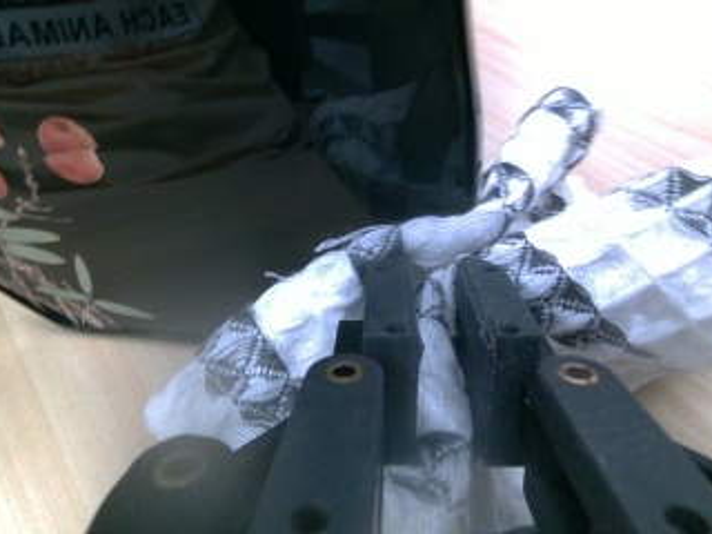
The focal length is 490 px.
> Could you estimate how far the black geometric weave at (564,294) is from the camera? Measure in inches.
approximately 3.7 in
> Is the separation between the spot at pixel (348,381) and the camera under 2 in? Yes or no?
no
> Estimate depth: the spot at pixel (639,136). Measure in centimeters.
approximately 20.0 cm
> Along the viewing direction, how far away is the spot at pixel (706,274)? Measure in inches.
approximately 3.4 in
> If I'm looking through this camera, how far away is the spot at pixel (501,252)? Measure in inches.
approximately 4.1 in
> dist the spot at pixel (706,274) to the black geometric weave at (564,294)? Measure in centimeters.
approximately 2.6 cm
